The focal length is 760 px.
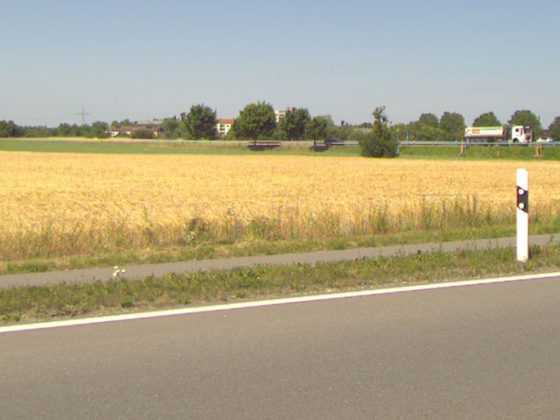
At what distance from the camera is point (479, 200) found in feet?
60.6

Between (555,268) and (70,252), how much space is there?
7786 mm

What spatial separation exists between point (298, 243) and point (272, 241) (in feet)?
1.60

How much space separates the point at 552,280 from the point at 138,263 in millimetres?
6703

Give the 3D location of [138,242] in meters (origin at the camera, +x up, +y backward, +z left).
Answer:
(-0.57, -14.13, 2.64)

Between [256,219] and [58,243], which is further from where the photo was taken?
[256,219]

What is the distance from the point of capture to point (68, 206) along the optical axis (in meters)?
15.1

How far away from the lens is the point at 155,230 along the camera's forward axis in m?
14.7

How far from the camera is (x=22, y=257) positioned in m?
12.3

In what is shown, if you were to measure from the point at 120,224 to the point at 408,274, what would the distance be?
7926mm

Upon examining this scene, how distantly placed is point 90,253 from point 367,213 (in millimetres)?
6562

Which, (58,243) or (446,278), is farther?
(58,243)

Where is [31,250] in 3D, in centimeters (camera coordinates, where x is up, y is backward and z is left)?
(-70, -1342, 444)

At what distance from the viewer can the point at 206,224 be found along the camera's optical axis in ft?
50.4

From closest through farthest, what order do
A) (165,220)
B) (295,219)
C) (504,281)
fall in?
(504,281)
(165,220)
(295,219)

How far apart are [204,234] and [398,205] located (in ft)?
16.0

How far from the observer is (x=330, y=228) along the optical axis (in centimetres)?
1617

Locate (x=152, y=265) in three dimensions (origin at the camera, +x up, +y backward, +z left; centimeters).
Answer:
(-83, -1191, 200)

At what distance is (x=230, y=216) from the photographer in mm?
15616

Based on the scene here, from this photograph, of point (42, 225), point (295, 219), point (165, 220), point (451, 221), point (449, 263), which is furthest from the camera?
point (451, 221)

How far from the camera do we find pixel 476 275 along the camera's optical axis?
7709 millimetres

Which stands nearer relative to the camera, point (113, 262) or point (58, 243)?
point (113, 262)

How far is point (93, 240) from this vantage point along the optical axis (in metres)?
13.8
